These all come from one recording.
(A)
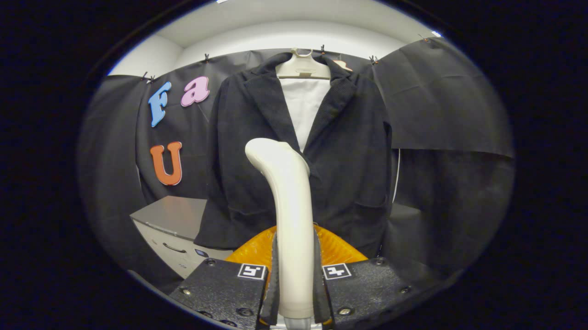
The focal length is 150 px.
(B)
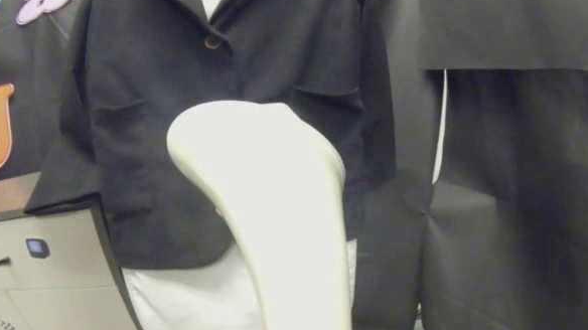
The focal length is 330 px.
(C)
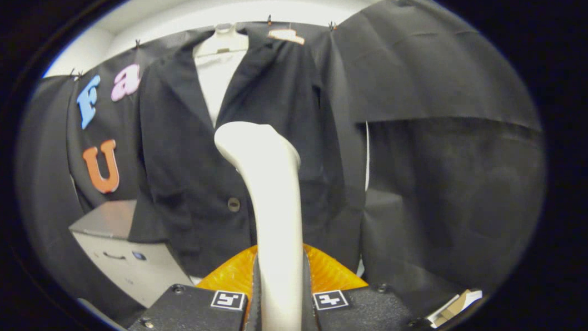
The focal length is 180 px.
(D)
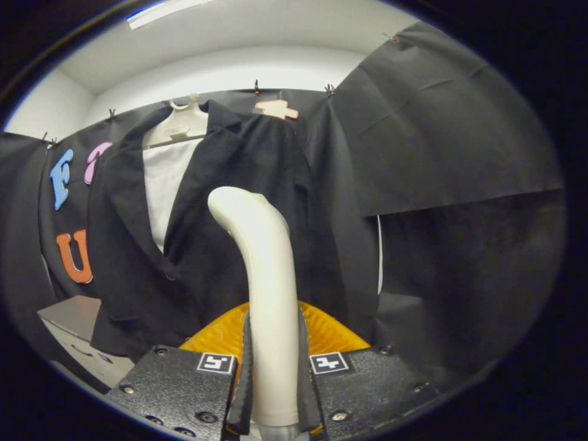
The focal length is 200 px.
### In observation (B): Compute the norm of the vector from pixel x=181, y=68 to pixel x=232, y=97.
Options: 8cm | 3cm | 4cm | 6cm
8cm

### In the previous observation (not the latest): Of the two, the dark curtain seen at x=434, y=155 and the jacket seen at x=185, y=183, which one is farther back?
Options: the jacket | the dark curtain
the dark curtain

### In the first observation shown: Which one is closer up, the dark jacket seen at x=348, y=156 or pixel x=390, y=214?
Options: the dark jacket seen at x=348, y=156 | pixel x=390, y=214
the dark jacket seen at x=348, y=156

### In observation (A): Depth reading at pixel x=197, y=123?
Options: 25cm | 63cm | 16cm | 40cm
63cm

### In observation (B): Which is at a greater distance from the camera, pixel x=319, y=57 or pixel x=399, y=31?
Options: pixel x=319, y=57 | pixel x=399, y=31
pixel x=399, y=31

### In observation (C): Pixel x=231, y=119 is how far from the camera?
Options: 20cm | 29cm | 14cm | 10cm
29cm

